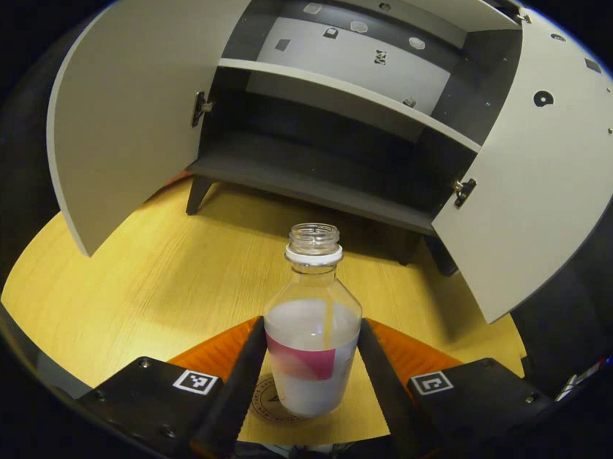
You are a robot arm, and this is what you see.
For this photo, is point (291, 335) or point (217, 171) closer to the camera?

point (291, 335)

Determine whether point (173, 214) is positioned at a distance of less than 800 millimetres from the camera. Return a boolean.

true

From the camera's point of view, is point (306, 395) more than 260 millimetres away? Return a boolean.

false

Give me the range from the camera to point (247, 352). [mm] Number only.

99

Is point (356, 275) located more distant from the camera compared to point (330, 313)? Return a boolean.

true

Point (356, 275) and point (173, 214): distance in mm? Number only.

346

Checking: how far is point (247, 352) from point (330, 313) in mm? Number only.

49

